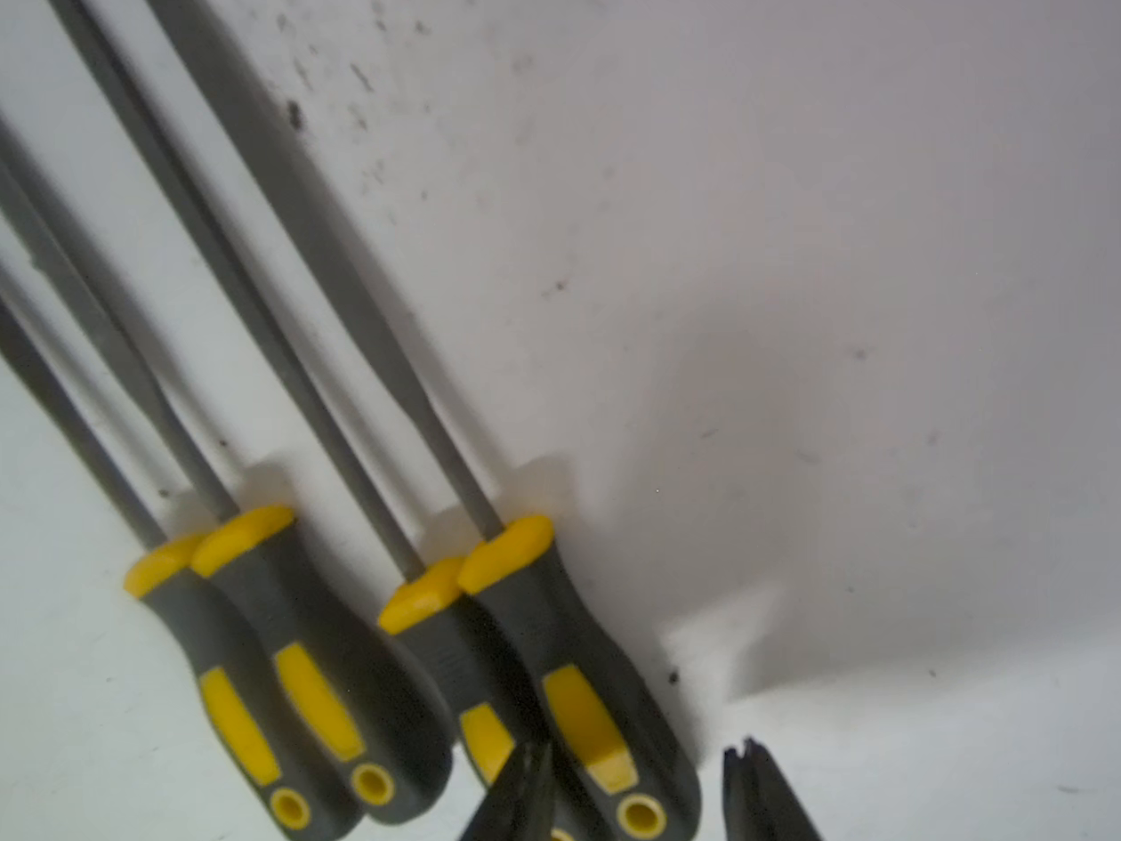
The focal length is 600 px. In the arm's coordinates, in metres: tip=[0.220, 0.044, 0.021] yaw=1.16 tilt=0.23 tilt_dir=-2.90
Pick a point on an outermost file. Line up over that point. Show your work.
Outermost file: pixel (581, 683)
Going straight down, the gripper lands at: (628, 773)
Offset right in the picture: about -0.008 m
Offset up in the picture: about 0.013 m
Picture right, in the arm's axes = (cos(yaw), sin(yaw)) = (cos(1.16), sin(1.16)) = (0.399, 0.917)
Picture up, in the arm's axes = (-sin(yaw), cos(yaw)) = (-0.917, 0.399)
Move = offset right * picture right + offset up * picture up = -0.008 * (0.399, 0.917) + 0.013 * (-0.917, 0.399) = (-0.015, -0.002) m
Goal = tip + move = (0.220, 0.044) + (-0.015, -0.002) = (0.205, 0.042) m
Distance to move = sqrt((-0.015)^2 + (-0.002)^2) = 0.015 m
Lined up before moving (within 0.02 m)? 0.015 < 0.02, so yes
